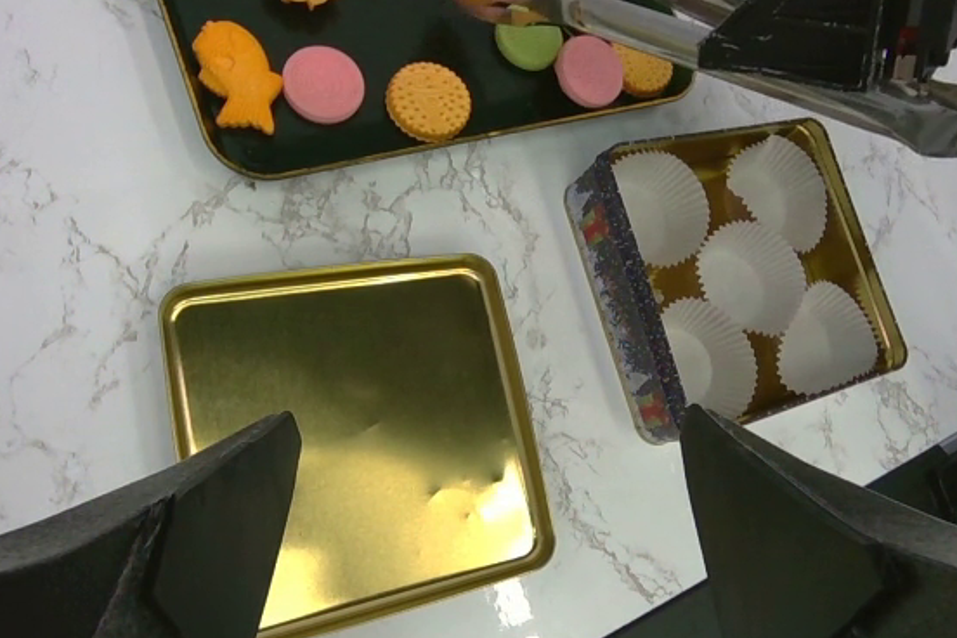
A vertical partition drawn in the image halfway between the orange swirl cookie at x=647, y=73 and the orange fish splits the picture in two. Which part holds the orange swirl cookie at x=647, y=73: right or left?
Right.

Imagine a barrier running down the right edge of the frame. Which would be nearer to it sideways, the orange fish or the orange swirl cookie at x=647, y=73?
The orange swirl cookie.

